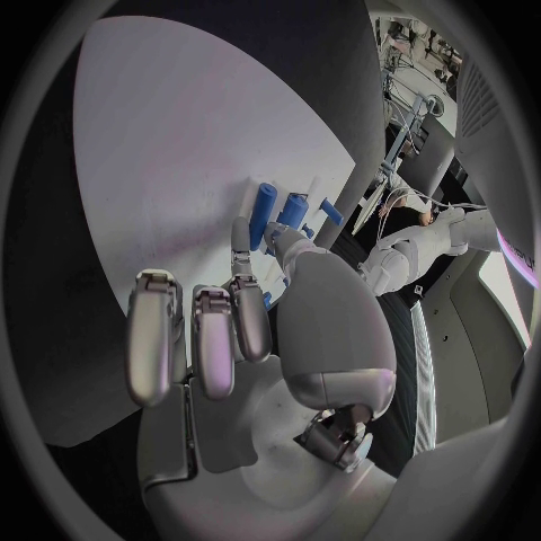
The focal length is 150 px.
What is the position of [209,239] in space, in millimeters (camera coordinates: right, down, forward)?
(-50, -21, 128)

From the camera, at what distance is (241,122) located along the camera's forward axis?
8.2cm

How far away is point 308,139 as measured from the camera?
0.135 meters

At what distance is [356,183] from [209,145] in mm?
444

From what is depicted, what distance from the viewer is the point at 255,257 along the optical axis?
209 mm

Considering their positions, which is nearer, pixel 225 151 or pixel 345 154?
pixel 225 151

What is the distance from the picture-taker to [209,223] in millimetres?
117

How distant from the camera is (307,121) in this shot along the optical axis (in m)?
0.118

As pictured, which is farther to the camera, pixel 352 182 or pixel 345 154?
pixel 352 182

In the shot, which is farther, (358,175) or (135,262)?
(358,175)

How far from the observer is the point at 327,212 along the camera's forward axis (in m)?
0.242

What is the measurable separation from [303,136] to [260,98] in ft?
0.218

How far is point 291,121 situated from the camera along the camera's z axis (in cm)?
10.7

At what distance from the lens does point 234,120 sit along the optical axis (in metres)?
0.079

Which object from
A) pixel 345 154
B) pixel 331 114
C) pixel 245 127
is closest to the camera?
pixel 245 127

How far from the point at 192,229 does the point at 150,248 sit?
34mm

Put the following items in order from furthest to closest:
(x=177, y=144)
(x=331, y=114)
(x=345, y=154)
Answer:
1. (x=345, y=154)
2. (x=331, y=114)
3. (x=177, y=144)

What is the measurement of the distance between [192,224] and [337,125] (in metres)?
0.203

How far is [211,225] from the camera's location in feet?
0.395

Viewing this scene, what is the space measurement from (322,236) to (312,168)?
29.0cm

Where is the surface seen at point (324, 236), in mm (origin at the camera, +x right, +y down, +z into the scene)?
(180, -84, 451)

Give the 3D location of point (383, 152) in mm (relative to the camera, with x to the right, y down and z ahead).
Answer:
(439, -350, 403)

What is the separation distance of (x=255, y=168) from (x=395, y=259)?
1.216 feet
